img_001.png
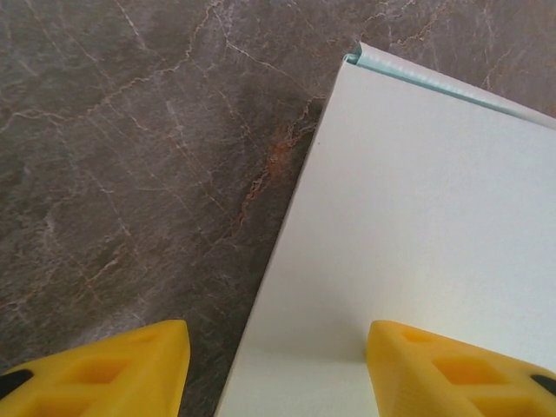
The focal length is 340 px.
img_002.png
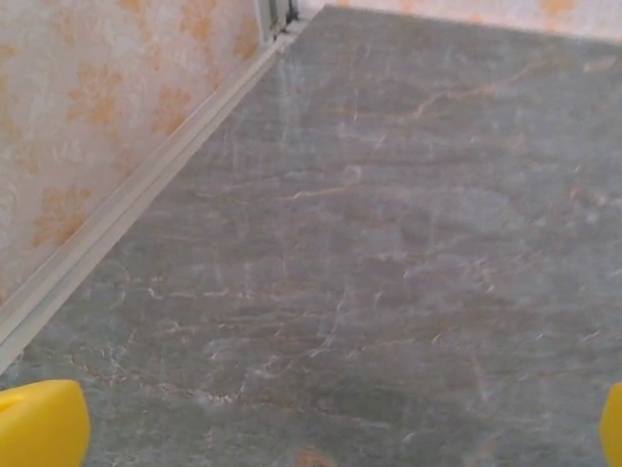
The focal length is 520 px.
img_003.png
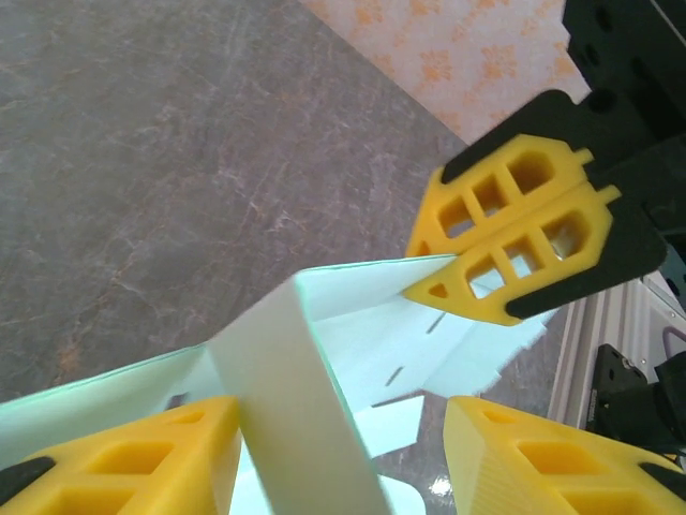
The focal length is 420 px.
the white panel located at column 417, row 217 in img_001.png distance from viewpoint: 11 centimeters
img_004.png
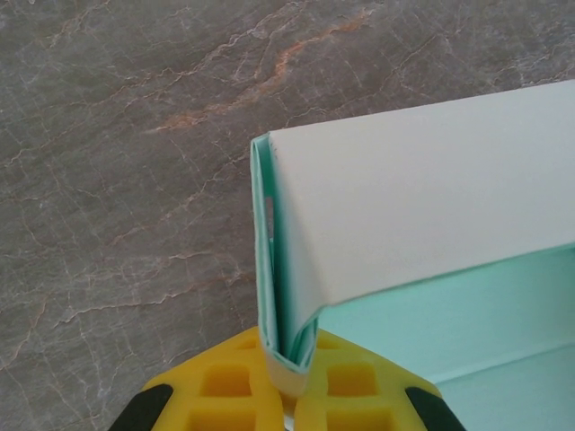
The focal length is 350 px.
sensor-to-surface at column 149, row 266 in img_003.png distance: 33 centimeters
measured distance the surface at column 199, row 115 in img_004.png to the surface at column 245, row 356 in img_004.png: 18 centimeters
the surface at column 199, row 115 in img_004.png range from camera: 22 centimeters
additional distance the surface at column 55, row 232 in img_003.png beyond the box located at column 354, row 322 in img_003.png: 16 centimeters
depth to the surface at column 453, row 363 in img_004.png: 14 centimeters
